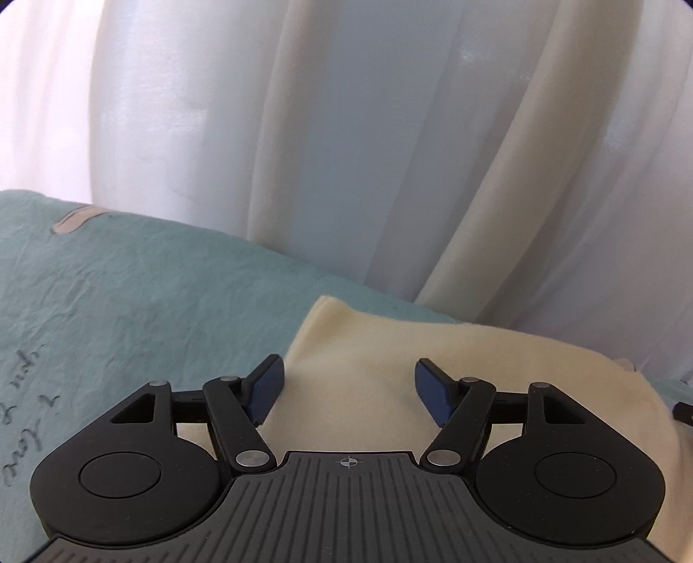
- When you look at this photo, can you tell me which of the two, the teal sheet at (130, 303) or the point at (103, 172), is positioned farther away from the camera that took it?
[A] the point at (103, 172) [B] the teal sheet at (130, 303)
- [A]
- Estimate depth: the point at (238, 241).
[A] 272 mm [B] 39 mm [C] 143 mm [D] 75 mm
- [A]
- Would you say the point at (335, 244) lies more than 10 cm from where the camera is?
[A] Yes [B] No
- [A]
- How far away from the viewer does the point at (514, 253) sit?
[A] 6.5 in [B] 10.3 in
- [B]
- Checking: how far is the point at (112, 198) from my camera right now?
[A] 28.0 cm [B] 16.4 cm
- [A]
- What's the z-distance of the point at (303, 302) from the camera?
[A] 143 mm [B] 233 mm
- [B]
